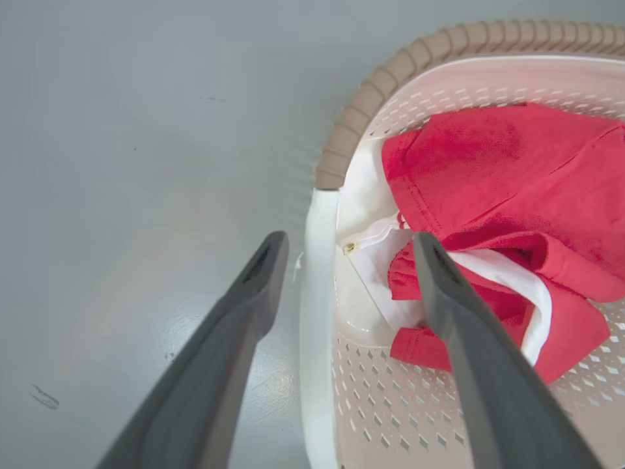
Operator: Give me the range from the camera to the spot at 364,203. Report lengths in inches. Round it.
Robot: ~9 in
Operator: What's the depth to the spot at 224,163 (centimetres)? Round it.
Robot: ~24 cm
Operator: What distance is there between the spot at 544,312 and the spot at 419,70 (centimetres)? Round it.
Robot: ~14 cm
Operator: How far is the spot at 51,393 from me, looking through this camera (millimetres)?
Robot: ~250 mm
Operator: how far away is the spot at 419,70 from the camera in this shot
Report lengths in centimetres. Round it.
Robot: ~10 cm
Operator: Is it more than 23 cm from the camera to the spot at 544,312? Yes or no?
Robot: No
